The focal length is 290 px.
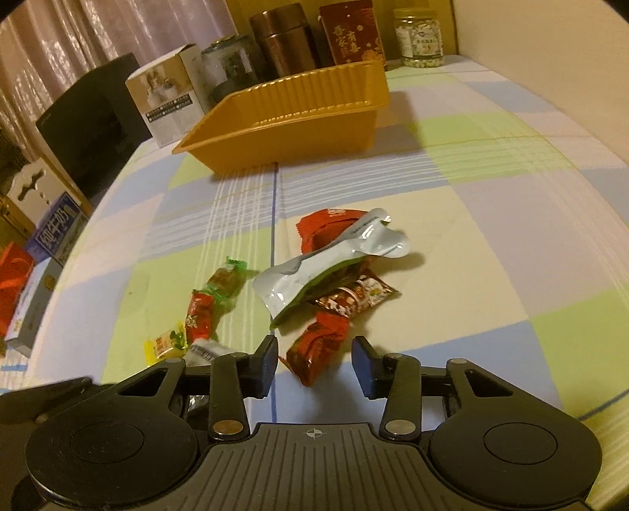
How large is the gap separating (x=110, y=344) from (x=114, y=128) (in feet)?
2.450

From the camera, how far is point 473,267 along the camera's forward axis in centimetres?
19.2

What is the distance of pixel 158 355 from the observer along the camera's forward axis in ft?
0.666

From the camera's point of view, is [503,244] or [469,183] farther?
[469,183]

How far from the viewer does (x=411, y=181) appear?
266 mm

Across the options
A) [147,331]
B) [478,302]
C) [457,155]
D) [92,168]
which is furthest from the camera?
[92,168]

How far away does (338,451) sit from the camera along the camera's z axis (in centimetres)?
5.1

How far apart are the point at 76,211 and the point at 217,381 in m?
1.036

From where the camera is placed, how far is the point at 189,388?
8.2 cm

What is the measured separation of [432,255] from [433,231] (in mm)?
25

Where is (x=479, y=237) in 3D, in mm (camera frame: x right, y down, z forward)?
(130, -27, 206)

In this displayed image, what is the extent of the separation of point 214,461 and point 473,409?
5.9 cm

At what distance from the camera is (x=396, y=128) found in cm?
33.8

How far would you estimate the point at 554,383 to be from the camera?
0.124 meters

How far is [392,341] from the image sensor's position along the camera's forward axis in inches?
6.97

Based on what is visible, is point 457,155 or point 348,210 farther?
point 457,155

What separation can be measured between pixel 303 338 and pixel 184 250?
0.191 metres

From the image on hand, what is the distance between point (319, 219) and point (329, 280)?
0.056 m

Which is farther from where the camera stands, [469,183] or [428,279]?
[469,183]

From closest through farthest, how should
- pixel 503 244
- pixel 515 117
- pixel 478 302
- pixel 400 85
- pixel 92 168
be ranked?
pixel 478 302 → pixel 503 244 → pixel 515 117 → pixel 400 85 → pixel 92 168

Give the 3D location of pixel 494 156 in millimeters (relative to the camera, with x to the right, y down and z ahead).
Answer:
(197, -126, 262)

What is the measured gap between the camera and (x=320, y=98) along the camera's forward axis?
42.1 cm

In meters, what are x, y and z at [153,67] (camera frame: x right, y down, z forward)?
(-0.310, -0.392, 0.402)
